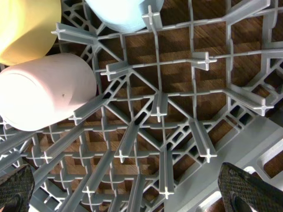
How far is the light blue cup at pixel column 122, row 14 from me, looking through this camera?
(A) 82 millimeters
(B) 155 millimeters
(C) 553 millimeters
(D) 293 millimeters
B

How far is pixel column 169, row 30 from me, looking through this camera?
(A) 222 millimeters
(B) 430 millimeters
A

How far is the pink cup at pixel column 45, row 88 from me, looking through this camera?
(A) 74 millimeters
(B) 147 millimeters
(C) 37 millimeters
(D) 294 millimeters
B

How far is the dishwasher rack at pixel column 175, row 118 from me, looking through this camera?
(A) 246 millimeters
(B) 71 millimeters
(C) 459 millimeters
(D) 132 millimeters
A

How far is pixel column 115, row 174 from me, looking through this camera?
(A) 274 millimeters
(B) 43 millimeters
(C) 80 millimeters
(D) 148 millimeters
A

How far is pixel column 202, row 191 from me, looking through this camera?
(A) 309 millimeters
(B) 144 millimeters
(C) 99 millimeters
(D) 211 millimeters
D

